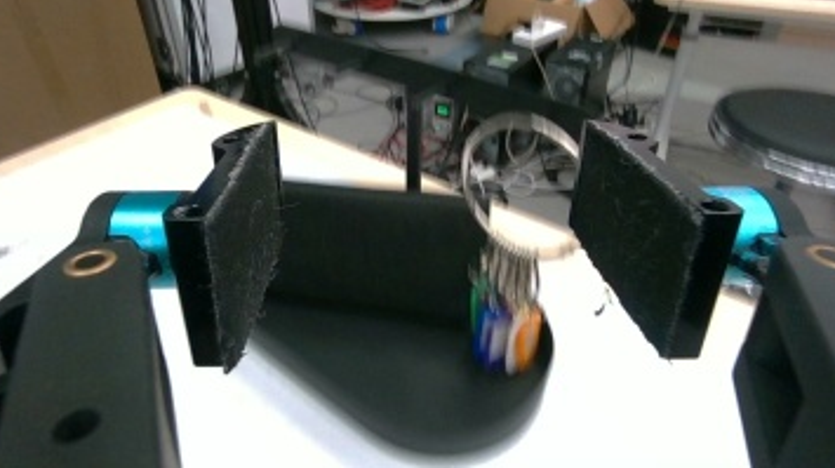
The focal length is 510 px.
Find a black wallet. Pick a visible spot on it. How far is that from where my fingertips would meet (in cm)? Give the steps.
Where the fingertips would meet: at (428, 215), depth ≈ 11.2 cm
Black wallet: at (370, 245), depth ≈ 38.9 cm
Forward = object depth − fingertip depth = 38.9 − 11.2 = 27.7 cm
Right of the fingertips ≈ -2.2 cm
Down from the fingertips ≈ 4.0 cm
Straight-line distance = √(forward² + right² + down²) = √(27.7² + (-2.2)² + 4.0²) = 28.1 cm
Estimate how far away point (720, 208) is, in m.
0.074
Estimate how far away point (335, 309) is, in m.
0.408
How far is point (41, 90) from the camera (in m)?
1.748
